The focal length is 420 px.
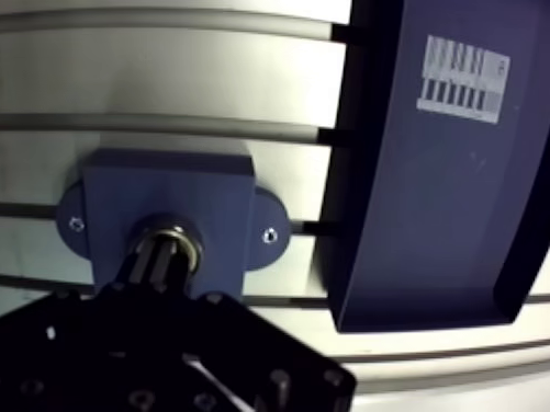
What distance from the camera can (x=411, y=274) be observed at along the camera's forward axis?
0.768 ft

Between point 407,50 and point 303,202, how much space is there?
0.090 m

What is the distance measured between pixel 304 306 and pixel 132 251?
0.115 m

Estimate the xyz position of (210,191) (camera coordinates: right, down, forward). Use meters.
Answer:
(-0.027, -0.006, 0.176)

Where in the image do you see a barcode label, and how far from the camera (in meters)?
(466, 78), 0.184 meters

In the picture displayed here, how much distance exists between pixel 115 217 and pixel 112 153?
0.095ft

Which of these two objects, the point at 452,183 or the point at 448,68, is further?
the point at 452,183

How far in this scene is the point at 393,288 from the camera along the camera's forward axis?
0.237 meters

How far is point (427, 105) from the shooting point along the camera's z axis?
0.620 feet

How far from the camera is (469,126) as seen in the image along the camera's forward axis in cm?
19.6

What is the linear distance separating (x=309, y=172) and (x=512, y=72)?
12.1 cm

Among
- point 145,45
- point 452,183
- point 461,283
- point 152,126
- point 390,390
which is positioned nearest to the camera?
point 145,45

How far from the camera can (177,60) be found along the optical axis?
173 millimetres

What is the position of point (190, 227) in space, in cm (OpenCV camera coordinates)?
(-3.6, 0.9, 17.7)

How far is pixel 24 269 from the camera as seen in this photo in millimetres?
211

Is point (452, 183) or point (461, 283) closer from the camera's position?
point (452, 183)

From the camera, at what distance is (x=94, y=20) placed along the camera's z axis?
164mm

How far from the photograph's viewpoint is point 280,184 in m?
0.206
